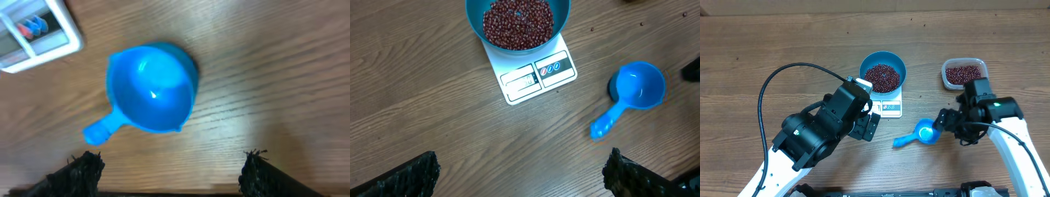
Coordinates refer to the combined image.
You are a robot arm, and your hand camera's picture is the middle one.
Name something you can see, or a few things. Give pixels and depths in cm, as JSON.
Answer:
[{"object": "white scale", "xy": [536, 76], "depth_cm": 35.3}, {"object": "small blue scoop", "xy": [637, 88], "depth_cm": 36.2}, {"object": "bright-blue bowl", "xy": [475, 30], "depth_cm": 27.4}]

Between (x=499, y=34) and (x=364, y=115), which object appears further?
(x=364, y=115)

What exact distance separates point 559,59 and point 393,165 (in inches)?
15.36

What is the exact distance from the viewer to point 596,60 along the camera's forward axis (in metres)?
0.376

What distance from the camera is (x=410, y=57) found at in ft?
1.234

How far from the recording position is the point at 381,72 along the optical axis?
0.372 meters

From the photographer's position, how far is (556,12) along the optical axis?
1.079ft

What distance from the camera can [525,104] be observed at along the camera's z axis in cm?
36.4

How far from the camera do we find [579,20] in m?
0.387

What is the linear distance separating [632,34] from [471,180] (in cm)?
45.4

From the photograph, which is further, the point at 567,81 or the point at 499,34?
the point at 567,81

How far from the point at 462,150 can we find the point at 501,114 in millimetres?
104

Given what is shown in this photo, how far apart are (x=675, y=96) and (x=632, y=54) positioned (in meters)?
0.123

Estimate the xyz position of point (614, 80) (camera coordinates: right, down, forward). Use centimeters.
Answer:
(17.1, -3.6, 34.1)

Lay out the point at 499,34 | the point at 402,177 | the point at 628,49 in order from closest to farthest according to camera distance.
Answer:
1. the point at 402,177
2. the point at 499,34
3. the point at 628,49

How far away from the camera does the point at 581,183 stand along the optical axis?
13.59 inches

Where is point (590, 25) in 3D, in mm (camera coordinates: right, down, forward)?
(141, -161, 386)

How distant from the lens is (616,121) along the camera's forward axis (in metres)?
0.360
